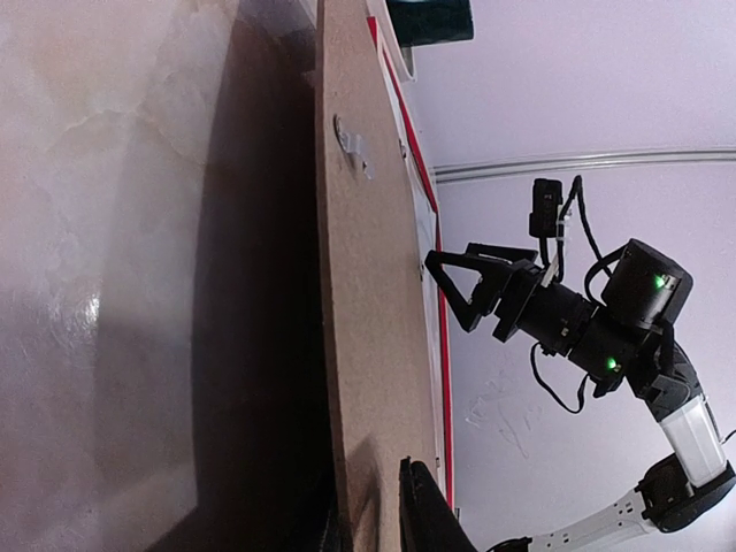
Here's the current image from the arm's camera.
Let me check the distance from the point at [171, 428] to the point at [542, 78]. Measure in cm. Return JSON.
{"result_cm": 69.2}

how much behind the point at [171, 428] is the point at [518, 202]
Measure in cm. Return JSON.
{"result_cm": 78.9}

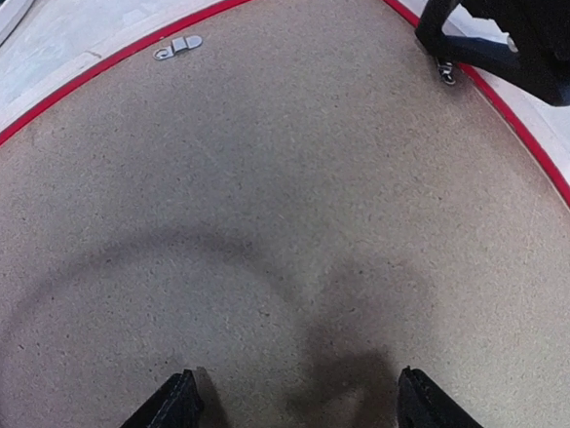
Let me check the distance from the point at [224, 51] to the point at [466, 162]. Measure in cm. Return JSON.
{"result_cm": 10.9}

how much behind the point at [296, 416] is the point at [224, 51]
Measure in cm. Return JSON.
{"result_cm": 4.6}

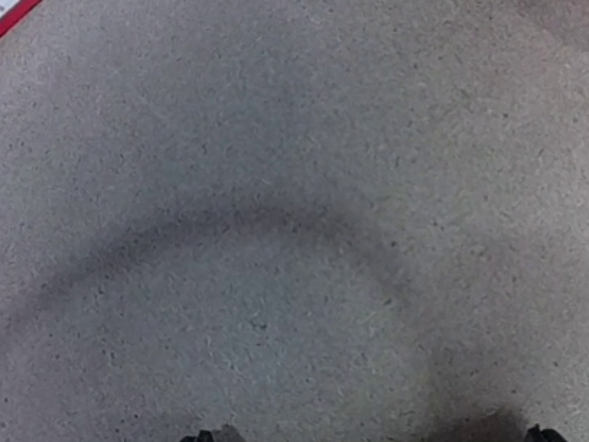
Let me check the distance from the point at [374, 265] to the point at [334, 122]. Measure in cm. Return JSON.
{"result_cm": 3.6}

